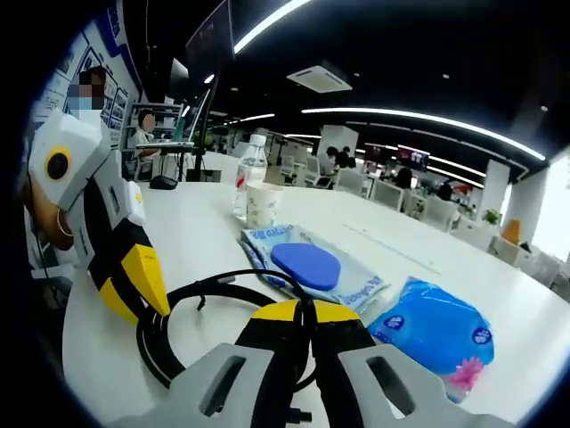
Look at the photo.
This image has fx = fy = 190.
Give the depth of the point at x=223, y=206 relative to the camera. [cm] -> ~44.5 centimeters.
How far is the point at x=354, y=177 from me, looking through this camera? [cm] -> ~306.7 centimeters.
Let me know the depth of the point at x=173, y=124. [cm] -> ~333.6 centimeters.
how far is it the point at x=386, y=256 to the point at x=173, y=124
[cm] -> ~497.8 centimeters.
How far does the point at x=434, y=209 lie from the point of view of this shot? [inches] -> ~90.3 inches.
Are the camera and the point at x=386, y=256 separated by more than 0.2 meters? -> Yep.
